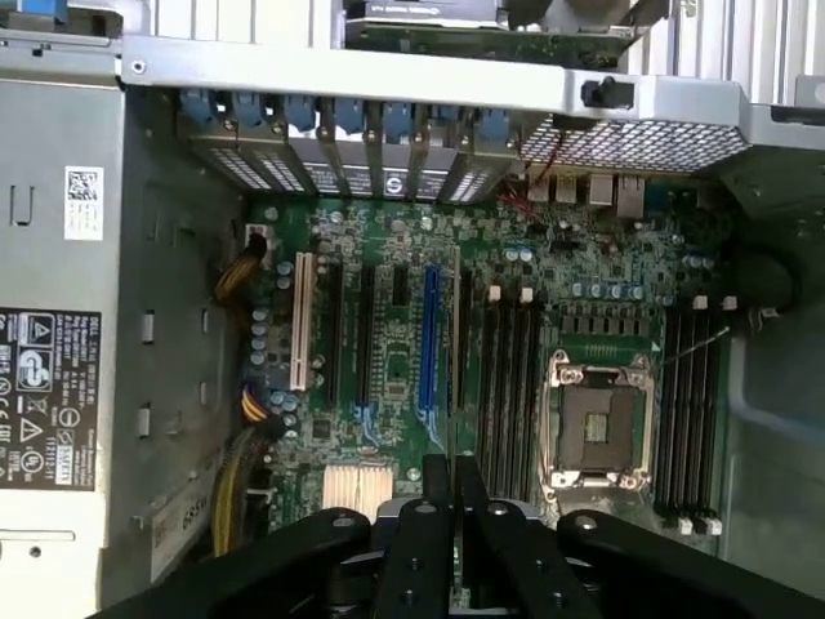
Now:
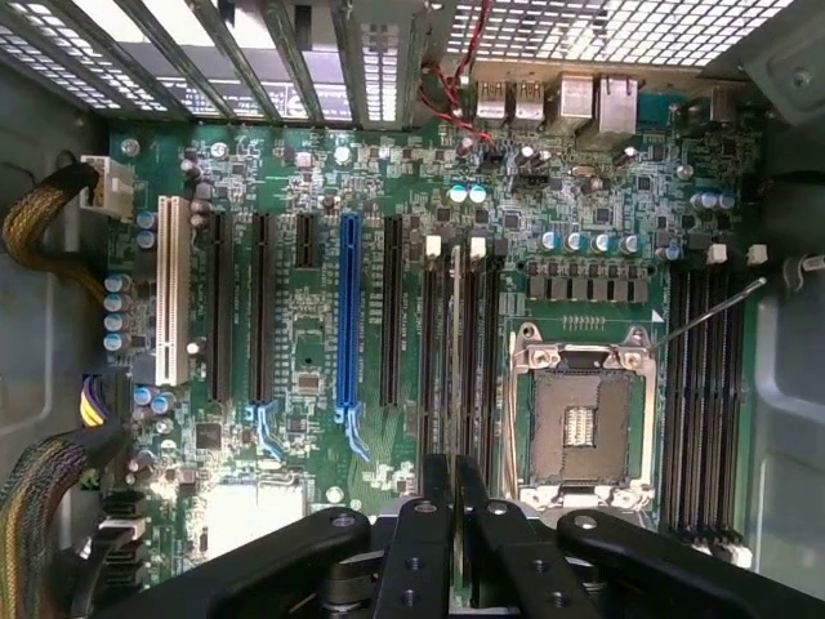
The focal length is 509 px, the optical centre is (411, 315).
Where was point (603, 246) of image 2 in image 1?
[617, 294]
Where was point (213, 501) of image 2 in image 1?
[323, 477]
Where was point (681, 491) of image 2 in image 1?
[671, 478]
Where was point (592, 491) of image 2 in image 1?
[604, 476]
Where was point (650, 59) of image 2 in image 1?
[654, 167]
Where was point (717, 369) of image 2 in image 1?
[699, 387]
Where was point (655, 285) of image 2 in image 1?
[654, 323]
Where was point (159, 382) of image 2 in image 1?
[292, 388]
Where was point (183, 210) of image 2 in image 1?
[312, 262]
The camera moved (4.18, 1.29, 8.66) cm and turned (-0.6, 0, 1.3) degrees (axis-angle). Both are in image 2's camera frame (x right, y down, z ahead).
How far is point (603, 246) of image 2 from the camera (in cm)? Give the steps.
In image 1: (617, 294)
Lens distortion: small
Without the rotation = (617, 294) rotated by (0.6, 0, -1.3) degrees = (617, 284)
Parallax in y = 284 − 246 = 38 px
Pixels from centre = 284 − 315 = -31 px
Depth = (focal length × move down − pixels from centre × move ahead) ÷ parallax = (509 × 1.29 − (-31) × 8.66) ÷ 38 = (656.61 − (-268.46)) ÷ 38 = 925.07 ÷ 38 = 24.3 cm
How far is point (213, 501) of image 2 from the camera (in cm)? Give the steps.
In image 1: (323, 477)
Lens distortion: small
Without the rotation = (323, 477) rotated by (0.6, 0, -1.3) degrees = (327, 473)
Parallax in x = 327 − 213 = 114 px
Pixels from centre = 327 − 411 = -84 px
Depth = (focal length × move right − pixels from centre × move ahead) ÷ parallax = (509 × 4.18 − (-84) × 8.66) ÷ 114 = (2127.62 − (-727.44)) ÷ 114 = 2855.06 ÷ 114 = 25.0 cm
